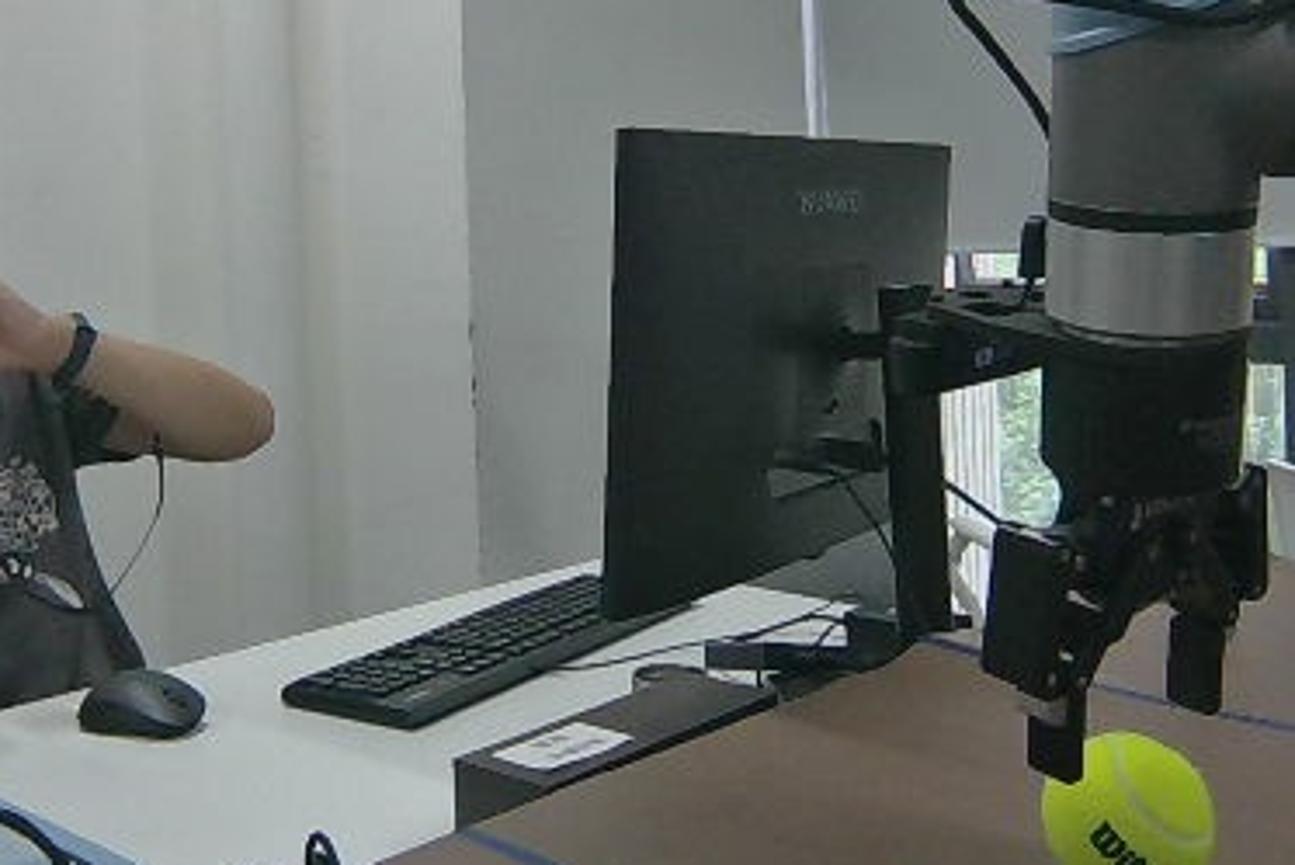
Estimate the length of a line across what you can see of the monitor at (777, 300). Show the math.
Actual size: about 31.8 cm
Edge pixels: (769, 572), (783, 135)
Apparent size = sqrt((783 - 769)^2 + (572 - 135)^2) = 437 px
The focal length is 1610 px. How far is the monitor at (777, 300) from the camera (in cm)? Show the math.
Distance = focal length * actual size / apparent size = 1610 * 31.8 / 437 = 117.2 cm
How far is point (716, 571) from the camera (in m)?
1.118
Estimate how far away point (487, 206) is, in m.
2.500
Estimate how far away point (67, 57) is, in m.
2.736
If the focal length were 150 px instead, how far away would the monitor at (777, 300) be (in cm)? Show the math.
Distance = focal length * actual size / apparent size = 150 * 31.8 / 437 = 10.9 cm
